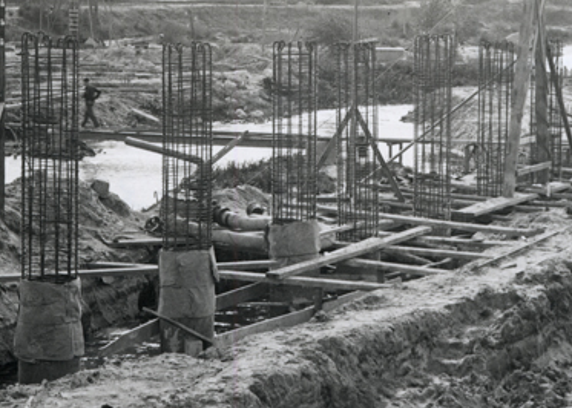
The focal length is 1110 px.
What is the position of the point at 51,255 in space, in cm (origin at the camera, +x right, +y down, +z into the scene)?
(-256, 56, 1207)

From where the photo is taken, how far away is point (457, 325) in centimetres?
1023

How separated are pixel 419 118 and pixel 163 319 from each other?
854cm

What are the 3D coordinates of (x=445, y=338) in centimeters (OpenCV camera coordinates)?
(143, 120, 998)

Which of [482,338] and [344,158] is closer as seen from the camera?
[482,338]

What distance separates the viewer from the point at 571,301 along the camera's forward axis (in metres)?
11.7

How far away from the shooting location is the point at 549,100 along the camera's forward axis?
1800 cm

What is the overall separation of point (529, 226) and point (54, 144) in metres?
6.56

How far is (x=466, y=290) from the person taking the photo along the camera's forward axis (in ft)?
35.8

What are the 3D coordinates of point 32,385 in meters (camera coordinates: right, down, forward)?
(-1.96, 1.40, 8.52)

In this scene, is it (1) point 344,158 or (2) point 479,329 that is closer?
(2) point 479,329

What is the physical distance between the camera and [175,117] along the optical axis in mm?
13068

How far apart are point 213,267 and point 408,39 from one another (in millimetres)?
35933

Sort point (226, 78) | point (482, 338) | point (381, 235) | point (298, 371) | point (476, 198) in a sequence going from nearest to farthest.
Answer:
1. point (298, 371)
2. point (482, 338)
3. point (381, 235)
4. point (476, 198)
5. point (226, 78)

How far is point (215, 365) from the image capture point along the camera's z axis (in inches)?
333

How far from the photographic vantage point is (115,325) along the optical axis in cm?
1258

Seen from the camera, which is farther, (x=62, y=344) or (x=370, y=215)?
(x=370, y=215)

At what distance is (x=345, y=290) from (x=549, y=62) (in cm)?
738

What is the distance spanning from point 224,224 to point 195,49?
146 inches

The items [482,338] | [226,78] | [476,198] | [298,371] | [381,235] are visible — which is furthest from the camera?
[226,78]

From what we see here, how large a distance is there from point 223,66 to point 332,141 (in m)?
23.0

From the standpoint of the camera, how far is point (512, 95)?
16.0 m

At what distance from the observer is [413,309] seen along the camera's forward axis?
1013 cm
